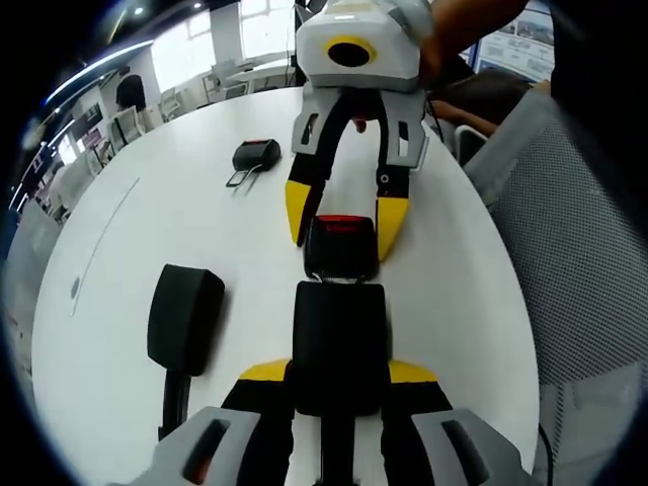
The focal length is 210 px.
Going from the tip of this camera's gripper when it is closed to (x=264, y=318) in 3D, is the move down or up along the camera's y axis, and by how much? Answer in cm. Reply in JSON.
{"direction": "up", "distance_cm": 1.9}

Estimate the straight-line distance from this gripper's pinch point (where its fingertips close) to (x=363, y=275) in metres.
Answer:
0.058

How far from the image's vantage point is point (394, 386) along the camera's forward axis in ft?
0.255

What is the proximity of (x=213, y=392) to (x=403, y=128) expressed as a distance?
22.4 centimetres

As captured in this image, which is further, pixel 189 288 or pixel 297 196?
pixel 297 196

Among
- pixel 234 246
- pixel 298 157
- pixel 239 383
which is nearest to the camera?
pixel 239 383

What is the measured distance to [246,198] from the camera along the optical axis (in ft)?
0.663

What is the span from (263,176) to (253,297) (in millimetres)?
146

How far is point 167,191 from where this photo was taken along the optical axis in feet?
0.736

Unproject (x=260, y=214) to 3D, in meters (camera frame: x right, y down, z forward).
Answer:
(-0.069, -0.043, 0.189)

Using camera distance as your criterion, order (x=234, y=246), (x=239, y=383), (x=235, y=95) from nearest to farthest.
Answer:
(x=239, y=383), (x=234, y=246), (x=235, y=95)

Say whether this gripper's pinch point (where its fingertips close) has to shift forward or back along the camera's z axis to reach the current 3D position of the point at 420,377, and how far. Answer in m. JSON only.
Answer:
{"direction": "back", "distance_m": 0.035}

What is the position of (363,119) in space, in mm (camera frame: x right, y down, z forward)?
(28, -130, 166)

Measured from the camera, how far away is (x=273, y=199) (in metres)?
0.199

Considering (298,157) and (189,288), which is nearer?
(189,288)

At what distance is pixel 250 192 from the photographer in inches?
8.14

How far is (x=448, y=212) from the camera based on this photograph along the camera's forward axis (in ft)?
0.623

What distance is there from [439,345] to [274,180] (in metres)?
0.219

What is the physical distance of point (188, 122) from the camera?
0.419m

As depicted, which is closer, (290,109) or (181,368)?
(181,368)

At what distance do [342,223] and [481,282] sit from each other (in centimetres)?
12.6

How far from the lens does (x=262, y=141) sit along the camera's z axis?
21.8 cm

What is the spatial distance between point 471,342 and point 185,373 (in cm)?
19.5

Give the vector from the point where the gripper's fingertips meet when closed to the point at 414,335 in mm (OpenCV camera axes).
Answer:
(50, -8, 14)

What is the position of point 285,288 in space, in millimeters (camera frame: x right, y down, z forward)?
(-35, 20, 149)

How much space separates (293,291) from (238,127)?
36.4 cm

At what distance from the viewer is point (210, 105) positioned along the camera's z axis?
495mm
